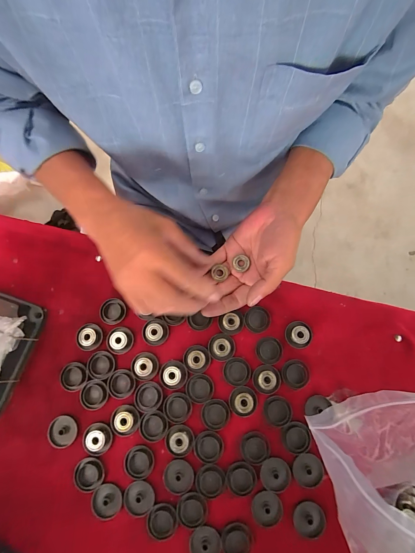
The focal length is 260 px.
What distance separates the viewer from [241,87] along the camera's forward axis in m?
0.23

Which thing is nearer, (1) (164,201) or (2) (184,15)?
(2) (184,15)

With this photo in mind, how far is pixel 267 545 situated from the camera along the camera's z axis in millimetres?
283

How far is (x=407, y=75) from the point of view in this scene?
27.7 cm

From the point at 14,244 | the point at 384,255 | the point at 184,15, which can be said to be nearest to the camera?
the point at 184,15

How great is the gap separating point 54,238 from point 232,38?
1.039 ft

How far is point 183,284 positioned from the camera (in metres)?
0.26

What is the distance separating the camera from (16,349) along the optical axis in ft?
1.03

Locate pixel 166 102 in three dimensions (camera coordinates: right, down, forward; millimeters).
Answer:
(-38, -160, 241)

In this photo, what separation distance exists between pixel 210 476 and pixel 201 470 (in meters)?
0.01

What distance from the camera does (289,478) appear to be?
0.947 feet

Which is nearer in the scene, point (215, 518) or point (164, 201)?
point (215, 518)

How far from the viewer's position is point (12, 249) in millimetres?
374

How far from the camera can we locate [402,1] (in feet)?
0.61

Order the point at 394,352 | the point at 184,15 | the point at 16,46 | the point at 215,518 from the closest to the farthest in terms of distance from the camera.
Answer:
1. the point at 184,15
2. the point at 16,46
3. the point at 215,518
4. the point at 394,352

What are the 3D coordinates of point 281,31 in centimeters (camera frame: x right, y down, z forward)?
(5.4, -17.8, 19.1)

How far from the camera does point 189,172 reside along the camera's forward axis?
0.33m

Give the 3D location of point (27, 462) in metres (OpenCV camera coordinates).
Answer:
(-0.210, 0.218, 0.307)

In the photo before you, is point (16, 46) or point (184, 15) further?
point (16, 46)

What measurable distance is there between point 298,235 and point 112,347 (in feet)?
0.86

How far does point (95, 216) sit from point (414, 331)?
39.9 cm

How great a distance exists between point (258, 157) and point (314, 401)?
30.7 cm

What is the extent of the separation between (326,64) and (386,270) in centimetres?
107.2
